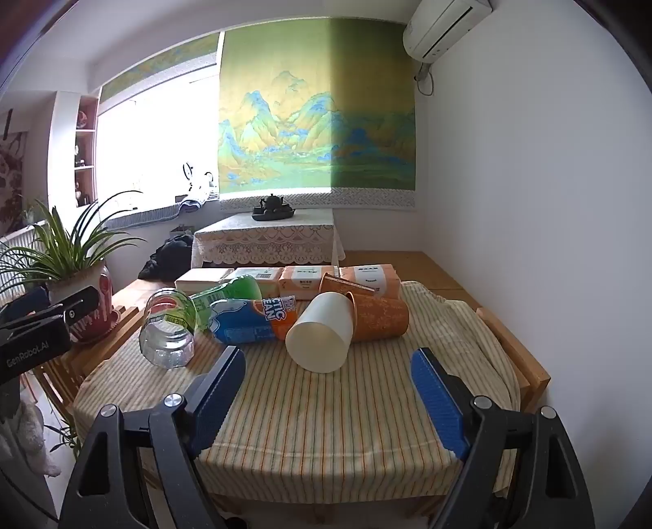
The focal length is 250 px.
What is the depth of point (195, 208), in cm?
167.6
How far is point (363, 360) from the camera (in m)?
0.32
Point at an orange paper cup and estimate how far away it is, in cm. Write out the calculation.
Pixel: (331, 283)
Endpoints: (320, 283), (365, 286)
Size in the image = sqrt((365 - 320)^2 + (286 - 283)^2) = 45 px
Actual size ≈ 7.3 cm
Depth = focal length * actual size / size in the image = 250 * 7.3 / 45 = 40.6 cm
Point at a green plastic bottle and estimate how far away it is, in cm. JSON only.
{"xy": [243, 287], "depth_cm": 40.4}
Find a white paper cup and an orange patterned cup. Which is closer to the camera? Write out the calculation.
White paper cup: at (318, 342), depth ≈ 28.1 cm
Orange patterned cup: at (379, 318), depth ≈ 33.1 cm
Depths: 28.1 < 33.1
Closer: white paper cup
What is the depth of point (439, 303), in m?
0.47
